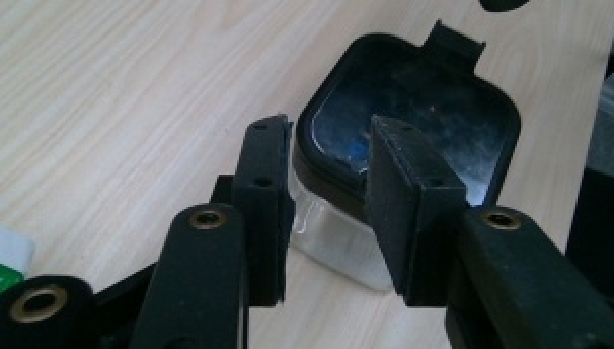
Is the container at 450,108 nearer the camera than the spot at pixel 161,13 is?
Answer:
yes
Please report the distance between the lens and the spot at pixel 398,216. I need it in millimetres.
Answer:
Depth: 89 millimetres.
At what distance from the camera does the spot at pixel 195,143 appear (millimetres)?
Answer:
Depth: 244 millimetres.
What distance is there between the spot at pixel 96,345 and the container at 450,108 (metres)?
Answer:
About 0.142 metres.
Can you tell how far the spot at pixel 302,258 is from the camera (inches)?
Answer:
8.8 inches from the camera.
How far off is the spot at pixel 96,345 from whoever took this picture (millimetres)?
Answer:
63 millimetres.
